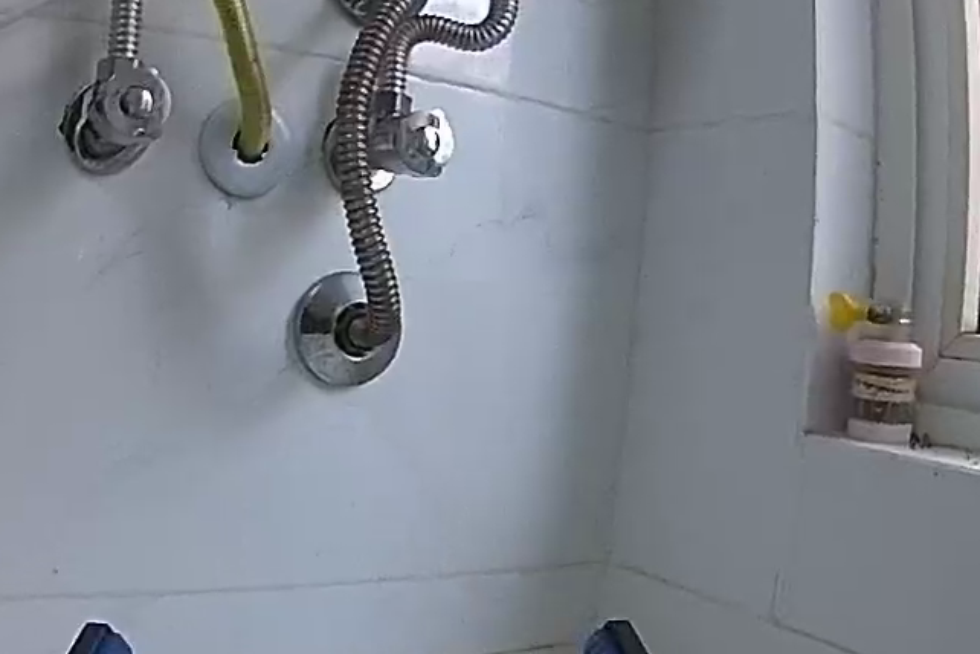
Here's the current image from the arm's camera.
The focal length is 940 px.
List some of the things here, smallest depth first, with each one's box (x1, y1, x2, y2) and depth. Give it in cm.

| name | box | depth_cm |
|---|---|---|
| metal valve | [61, 57, 171, 174] | 40.4 |
| metal valve | [369, 95, 456, 179] | 43.8 |
| small white bottle | [847, 304, 925, 446] | 46.0 |

